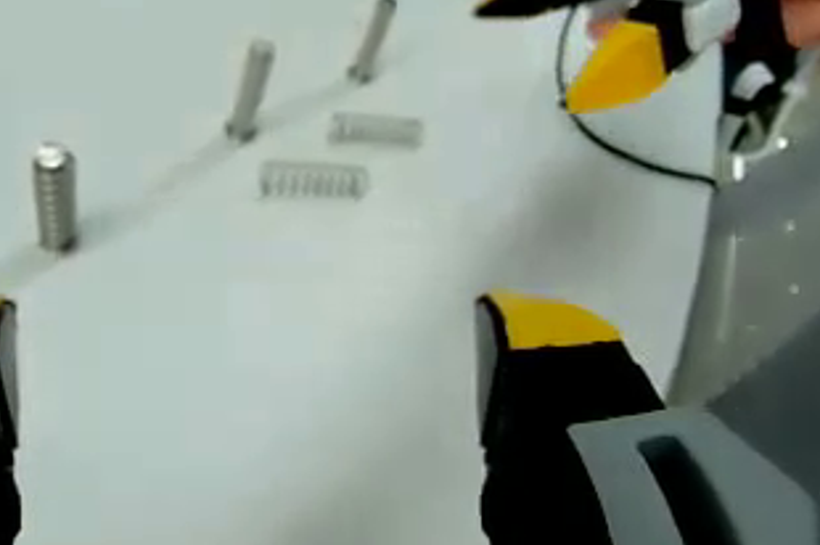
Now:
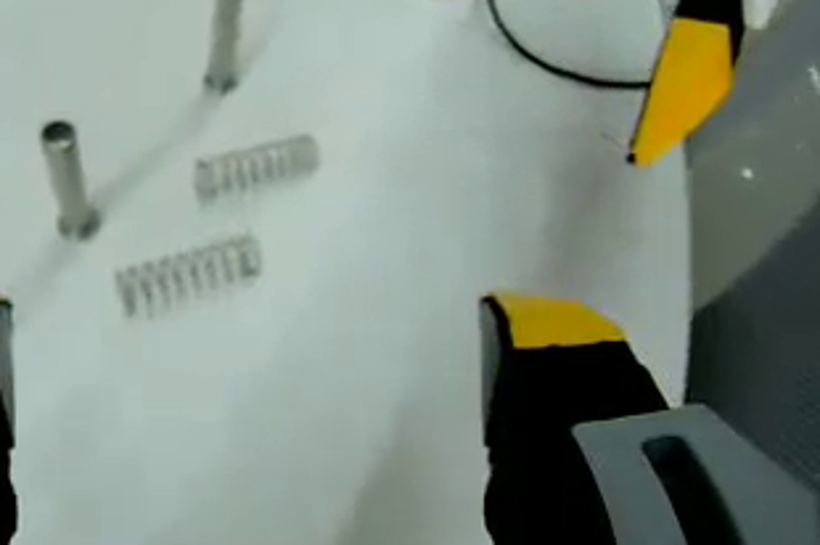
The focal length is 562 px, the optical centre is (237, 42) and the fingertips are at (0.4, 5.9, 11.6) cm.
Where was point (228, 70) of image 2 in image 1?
[369, 67]
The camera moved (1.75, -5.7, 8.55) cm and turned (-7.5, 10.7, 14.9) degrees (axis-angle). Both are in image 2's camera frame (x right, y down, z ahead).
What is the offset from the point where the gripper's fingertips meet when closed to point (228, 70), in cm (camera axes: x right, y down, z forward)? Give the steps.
Match in image 1: (369, 67)
Lens distortion: small
Without the rotation = (369, 67) rotated by (7.5, -10.7, -14.9) degrees = (256, -27)
Disparity in y = -27 − 70 = -97 px
Pixels from centre = -27 − 42 = -69 px
Depth = (focal length × move down − pixels from centre × move ahead) / disparity = (562 × (-5.7) − (-69) × 8.55) / (-97) = (-3203.4 − (-589.95)) / (-97) = -2613.45 / (-97) = 26.9 cm
Right of the camera = (x − centre x) × depth / focal length = (228 − 237) × 26.9 / 562 = -0.4 cm
Down from the camera = (y − centre y) × depth / focal length = (70 − 42) × 26.9 / 562 = 1.3 cm
From the fingertips = (right, down, depth) − fingertips = (-0.4, 1.3, 26.9) − (0.4, 5.9, 11.6) = (-0.8, -4.6, 15.3) cm
Is that point where the fingertips would close? no
